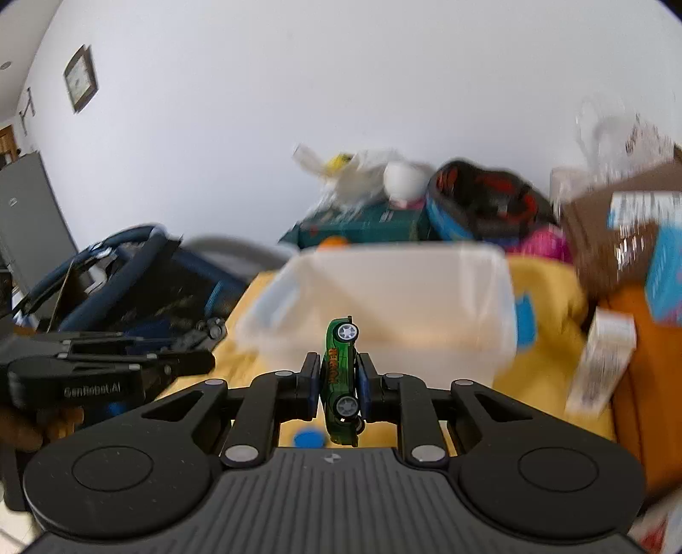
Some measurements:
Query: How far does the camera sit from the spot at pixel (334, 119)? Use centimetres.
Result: 67.0 centimetres, roughly.
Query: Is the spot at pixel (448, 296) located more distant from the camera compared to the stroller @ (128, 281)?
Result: no
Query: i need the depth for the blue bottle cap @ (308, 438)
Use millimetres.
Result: 351 millimetres.
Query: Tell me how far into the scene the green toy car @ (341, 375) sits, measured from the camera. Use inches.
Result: I'd estimate 4.7 inches.
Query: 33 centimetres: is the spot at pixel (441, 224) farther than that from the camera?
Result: yes
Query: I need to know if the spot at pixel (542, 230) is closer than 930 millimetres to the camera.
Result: yes
